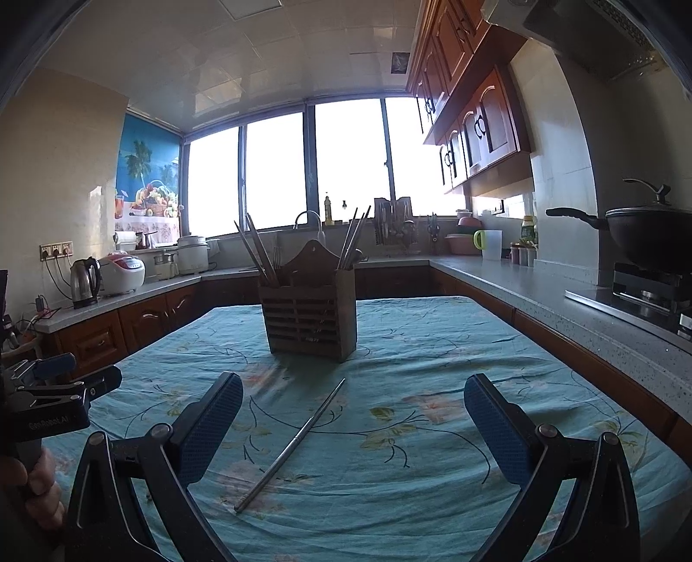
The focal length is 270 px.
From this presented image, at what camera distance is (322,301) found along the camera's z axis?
0.385 metres

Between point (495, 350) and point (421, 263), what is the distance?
108.3 cm

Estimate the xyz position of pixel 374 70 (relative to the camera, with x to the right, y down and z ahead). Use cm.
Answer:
(17.8, -173.5, 148.7)

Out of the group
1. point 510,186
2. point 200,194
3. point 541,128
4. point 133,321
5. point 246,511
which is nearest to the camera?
point 246,511

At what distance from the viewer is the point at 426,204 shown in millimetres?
2026

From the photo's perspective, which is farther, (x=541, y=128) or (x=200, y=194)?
(x=200, y=194)

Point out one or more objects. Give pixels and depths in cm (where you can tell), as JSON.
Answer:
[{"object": "wooden slatted utensil holder", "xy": [309, 318], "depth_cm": 39.9}, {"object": "wok", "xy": [649, 236]}]

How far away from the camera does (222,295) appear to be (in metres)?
1.545

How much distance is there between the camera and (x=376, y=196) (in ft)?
6.743

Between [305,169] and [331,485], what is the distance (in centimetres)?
227.9

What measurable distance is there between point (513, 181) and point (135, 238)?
8.303 ft

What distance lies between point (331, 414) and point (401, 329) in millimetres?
280

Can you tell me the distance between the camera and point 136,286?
109.1cm

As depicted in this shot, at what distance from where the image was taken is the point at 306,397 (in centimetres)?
29.9

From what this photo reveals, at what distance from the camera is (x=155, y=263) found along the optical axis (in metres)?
1.583

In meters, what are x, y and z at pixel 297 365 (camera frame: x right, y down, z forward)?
(-0.082, 0.104, 0.389)

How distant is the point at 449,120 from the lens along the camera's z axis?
51.92 inches
